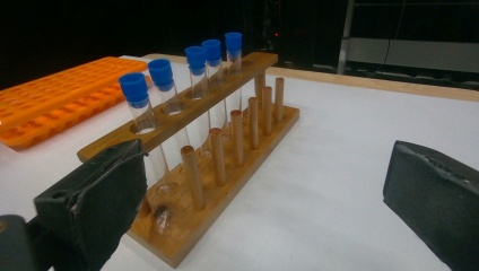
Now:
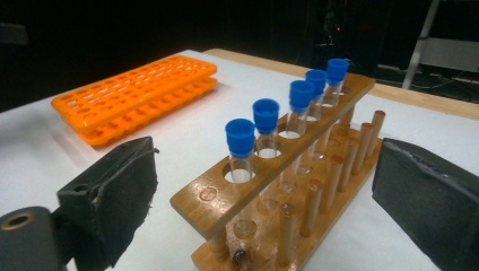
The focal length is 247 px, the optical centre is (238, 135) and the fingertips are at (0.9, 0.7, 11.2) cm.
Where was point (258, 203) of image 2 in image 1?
[180, 169]
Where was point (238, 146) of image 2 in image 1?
[131, 94]
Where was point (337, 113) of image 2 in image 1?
[240, 80]
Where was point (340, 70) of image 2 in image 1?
[234, 40]
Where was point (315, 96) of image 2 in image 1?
[212, 61]
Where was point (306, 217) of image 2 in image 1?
[216, 166]
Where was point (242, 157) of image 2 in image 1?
[136, 105]
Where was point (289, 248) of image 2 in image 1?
[201, 194]
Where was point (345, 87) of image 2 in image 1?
[249, 61]
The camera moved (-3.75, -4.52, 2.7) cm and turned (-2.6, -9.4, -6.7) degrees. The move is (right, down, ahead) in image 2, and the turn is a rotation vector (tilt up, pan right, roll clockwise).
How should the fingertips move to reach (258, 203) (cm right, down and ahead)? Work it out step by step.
Same point in image 1: (180, 169)
Lens distortion: small
Without the rotation = (180, 169) rotated by (2.6, 9.4, 6.7) degrees = (219, 152)
Parallax in y = 152 - 203 = -51 px
Pixels from centre = 152 - 135 = 17 px
Depth = (focal length · move down - pixels from centre · move ahead) / parallax = (247 · (-4.52) - 17 · 2.7) / (-51) = (-1116.44 - 45.9) / (-51) = -1162.34 / (-51) = 22.8 cm
Right of the camera = (x - centre x) · depth / focal length = (258 - 238) · 22.8 / 247 = 1.8 cm
Down from the camera = (y - centre y) · depth / focal length = (203 - 135) · 22.8 / 247 = 6.3 cm
From the fingertips = (right, down, depth) - fingertips = (1.8, 6.3, 22.8) - (0.9, 0.7, 11.2) = (0.9, 5.6, 11.6) cm
Would closing now pinch that exact spot? no
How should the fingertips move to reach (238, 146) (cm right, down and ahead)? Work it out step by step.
Same point in image 1: (131, 94)
Lens distortion: small
Without the rotation = (131, 94) rotated by (2.6, 9.4, 6.7) degrees = (181, 75)
Parallax in y = 75 - 146 = -71 px
Pixels from centre = 75 - 135 = -60 px
Depth = (focal length · move down - pixels from centre · move ahead) / parallax = (247 · (-4.52) - (-60) · 2.7) / (-71) = (-1116.44 - (-162)) / (-71) = -954.44 / (-71) = 13.4 cm
Right of the camera = (x - centre x) · depth / focal length = (238 - 238) · 13.4 / 247 = 0.0 cm
Down from the camera = (y - centre y) · depth / focal length = (146 - 135) · 13.4 / 247 = 0.6 cm
From the fingertips = (right, down, depth) - fingertips = (0.0, 0.6, 13.4) - (0.9, 0.7, 11.2) = (-0.9, -0.1, 2.2) cm
Would closing now pinch that exact spot? no
